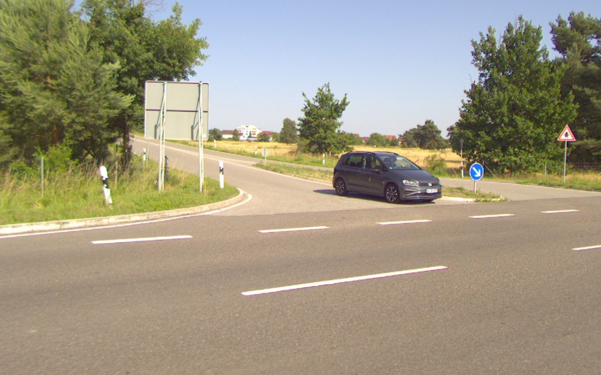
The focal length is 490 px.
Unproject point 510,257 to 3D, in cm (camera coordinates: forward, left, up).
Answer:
(729, -309, -98)

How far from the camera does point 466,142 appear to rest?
3888 cm

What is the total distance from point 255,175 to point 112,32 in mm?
9936

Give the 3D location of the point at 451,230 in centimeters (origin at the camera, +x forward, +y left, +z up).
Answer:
(980, -301, -81)

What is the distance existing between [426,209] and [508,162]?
987 inches

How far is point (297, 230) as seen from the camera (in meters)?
9.40

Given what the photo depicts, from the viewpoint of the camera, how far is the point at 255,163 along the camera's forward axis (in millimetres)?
33163

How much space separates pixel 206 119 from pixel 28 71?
5.75 m

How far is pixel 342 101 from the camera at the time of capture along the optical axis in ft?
151

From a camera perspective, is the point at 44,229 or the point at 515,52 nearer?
the point at 44,229

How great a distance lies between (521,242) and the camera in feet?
27.6

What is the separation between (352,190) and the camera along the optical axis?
1819 cm

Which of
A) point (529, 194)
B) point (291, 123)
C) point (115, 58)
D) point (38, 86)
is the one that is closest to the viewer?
point (38, 86)

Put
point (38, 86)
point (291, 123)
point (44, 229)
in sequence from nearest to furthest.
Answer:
1. point (44, 229)
2. point (38, 86)
3. point (291, 123)

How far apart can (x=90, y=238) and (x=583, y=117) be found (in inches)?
2036

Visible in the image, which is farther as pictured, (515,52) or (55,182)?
(515,52)

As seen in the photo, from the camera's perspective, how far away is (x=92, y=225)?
9.46 metres

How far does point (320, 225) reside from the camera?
1022 centimetres

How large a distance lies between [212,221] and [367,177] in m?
7.26

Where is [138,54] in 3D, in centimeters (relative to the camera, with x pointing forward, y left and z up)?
(1715, 583, 458)

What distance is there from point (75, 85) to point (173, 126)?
3.04 m

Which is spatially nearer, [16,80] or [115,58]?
[16,80]

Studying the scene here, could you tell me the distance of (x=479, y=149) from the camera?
35.3m
